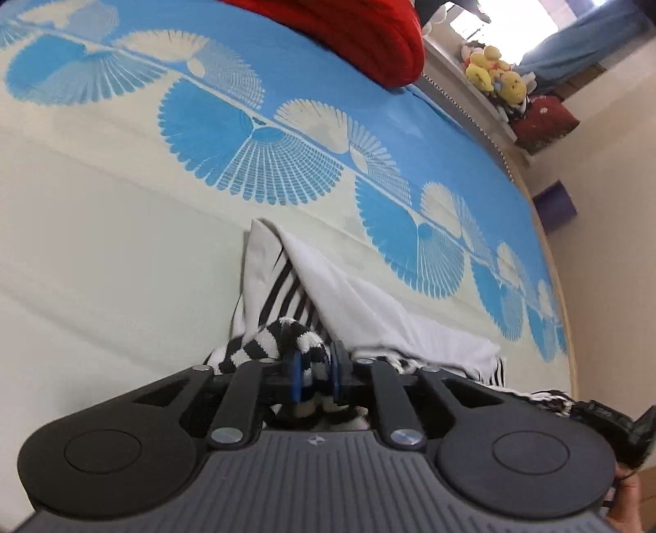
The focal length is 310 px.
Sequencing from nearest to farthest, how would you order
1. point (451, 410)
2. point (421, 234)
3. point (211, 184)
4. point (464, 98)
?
1. point (451, 410)
2. point (211, 184)
3. point (421, 234)
4. point (464, 98)

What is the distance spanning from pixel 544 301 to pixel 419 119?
0.699 m

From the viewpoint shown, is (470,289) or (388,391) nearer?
(388,391)

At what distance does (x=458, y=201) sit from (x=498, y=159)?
75.7 cm

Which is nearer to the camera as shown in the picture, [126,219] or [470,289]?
[126,219]

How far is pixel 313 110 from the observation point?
18.39 inches

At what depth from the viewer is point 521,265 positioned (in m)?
0.770

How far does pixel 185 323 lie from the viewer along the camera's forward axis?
236mm

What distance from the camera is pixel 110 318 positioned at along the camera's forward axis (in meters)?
0.199

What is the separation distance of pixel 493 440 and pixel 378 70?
0.821 meters

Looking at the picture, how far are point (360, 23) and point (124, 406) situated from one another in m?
0.783

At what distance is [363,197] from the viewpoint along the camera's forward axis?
0.443 m

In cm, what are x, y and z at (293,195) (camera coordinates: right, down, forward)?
(-3.3, -9.4, 36.4)

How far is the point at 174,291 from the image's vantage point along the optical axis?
0.241 m

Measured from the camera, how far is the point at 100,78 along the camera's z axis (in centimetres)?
25.4

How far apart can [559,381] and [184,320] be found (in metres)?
1.030

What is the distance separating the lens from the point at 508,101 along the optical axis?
108.5 cm

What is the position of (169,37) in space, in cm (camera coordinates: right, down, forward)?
(-24.9, -38.9, 34.5)

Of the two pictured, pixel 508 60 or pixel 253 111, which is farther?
pixel 508 60

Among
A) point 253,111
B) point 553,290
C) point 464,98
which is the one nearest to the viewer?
point 253,111

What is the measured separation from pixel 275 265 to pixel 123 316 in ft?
0.466

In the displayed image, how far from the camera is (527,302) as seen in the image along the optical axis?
70.5 cm

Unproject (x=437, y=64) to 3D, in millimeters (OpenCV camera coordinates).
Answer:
(482, -853, 974)
